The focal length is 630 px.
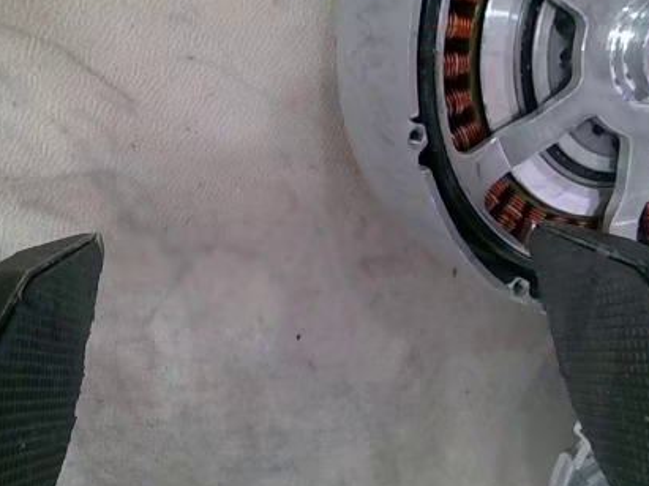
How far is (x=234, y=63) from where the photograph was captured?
11.1cm

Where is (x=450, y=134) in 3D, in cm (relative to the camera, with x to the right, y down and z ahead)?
(2.1, -1.8, 10.7)

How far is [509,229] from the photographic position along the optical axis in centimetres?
11.9

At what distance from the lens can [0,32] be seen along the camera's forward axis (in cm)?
9.3

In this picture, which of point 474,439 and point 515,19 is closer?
point 515,19

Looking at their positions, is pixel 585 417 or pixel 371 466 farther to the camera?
pixel 371 466

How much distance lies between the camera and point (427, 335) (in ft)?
0.478

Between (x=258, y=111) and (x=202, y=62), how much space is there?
0.54 inches

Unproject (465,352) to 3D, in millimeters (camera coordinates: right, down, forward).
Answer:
(32, 25, 151)

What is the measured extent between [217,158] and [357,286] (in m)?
0.042

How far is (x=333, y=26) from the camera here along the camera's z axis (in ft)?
0.381

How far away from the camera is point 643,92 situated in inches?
4.46

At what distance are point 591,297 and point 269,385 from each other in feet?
0.220

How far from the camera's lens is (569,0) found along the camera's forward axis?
0.343 ft

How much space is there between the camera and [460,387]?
0.153 m

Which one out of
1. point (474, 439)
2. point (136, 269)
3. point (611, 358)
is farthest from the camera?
point (474, 439)

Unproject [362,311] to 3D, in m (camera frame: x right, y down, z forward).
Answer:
(0.008, 0.015, 0.137)

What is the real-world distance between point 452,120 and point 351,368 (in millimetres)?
59

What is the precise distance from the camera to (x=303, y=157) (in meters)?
0.122

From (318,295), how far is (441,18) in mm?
60

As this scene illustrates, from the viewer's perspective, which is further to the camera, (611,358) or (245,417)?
(245,417)

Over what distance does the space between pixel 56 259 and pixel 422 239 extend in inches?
2.58

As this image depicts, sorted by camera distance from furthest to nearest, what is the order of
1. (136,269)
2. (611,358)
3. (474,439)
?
(474,439) > (136,269) > (611,358)
